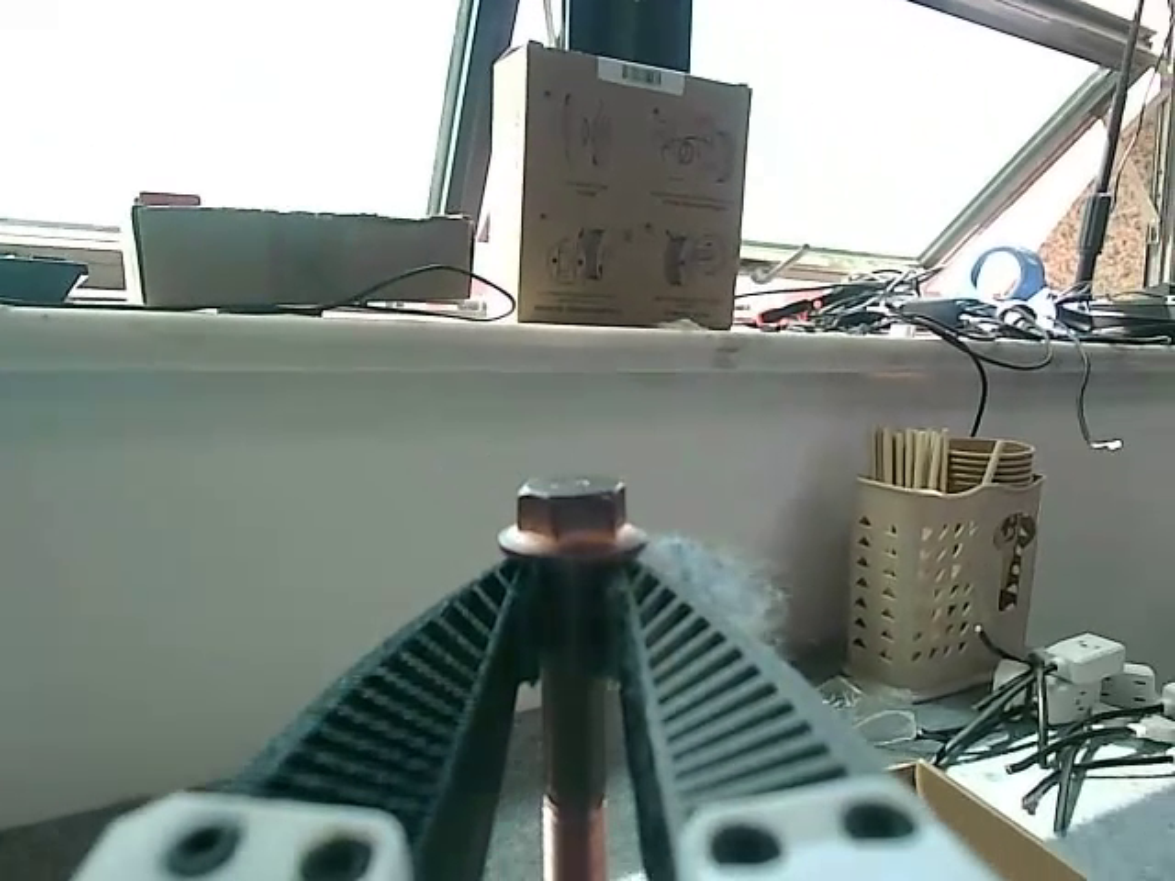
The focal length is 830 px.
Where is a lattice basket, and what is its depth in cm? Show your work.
Position in the image: (942, 569)
Edges: (938, 695), (947, 494)
Apparent size = √((947 - 938)² + (695 - 494)²) = 201 px
True size ≈ 15.4 cm
Depth = focal length · true size / apparent size = 830 · 15.4 / 201 = 63.6 cm
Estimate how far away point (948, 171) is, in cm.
142.7
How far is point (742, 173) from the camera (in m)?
0.652
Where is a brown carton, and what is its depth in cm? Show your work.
Position in the image: (625, 184)
Edges: (487, 179), (741, 205)
Apparent size = √((741 - 487)² + (205 - 179)²) = 255 px
True size ≈ 19.9 cm
Depth = focal length · true size / apparent size = 830 · 19.9 / 255 = 64.8 cm
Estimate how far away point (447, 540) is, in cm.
52.1
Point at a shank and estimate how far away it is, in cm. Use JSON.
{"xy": [571, 661], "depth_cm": 11.8}
